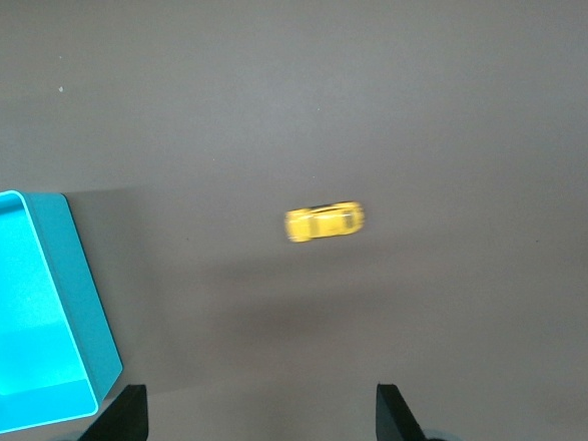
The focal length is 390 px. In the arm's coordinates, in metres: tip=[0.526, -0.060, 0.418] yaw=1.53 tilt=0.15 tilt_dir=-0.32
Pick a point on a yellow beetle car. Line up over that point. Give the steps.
Yellow beetle car: at (343, 217)
Going straight down, the gripper lands at: (292, 221)
Offset right in the image ≈ 0.075 m
Offset up in the image ≈ 0.005 m
Image right, in the arm's axes = (cos(yaw), sin(yaw)) = (cos(1.53), sin(1.53)) = (0.041, 0.999)
Image up, in the arm's axes = (-sin(yaw), cos(yaw)) = (-0.999, 0.041)
Move = offset right × image right + offset up × image up = 0.075 × (0.041, 0.999) + 0.005 × (-0.999, 0.041) = (-0.002, 0.075) m
New position = tip + move = (0.526, -0.060) + (-0.002, 0.075) = (0.524, 0.015) m
Distance to move = √((-0.002)² + 0.075²) = 0.075 m
Lined up before moving (within 0.02 m)? 0.075 ≥ 0.02, so no
